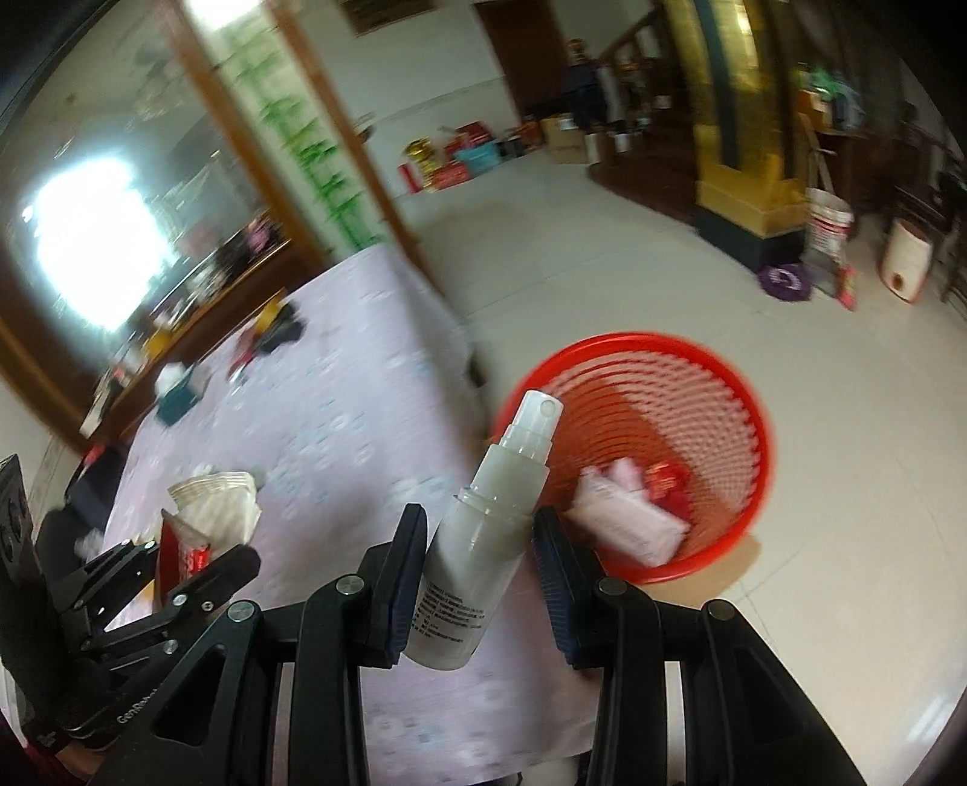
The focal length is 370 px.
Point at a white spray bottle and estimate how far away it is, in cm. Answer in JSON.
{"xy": [483, 532], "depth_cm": 10.4}
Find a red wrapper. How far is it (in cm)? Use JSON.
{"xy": [668, 477], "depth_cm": 34.7}
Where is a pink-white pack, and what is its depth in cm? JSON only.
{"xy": [628, 526], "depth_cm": 32.2}
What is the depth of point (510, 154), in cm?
335.2
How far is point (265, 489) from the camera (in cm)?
38.8
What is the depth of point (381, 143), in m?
3.236
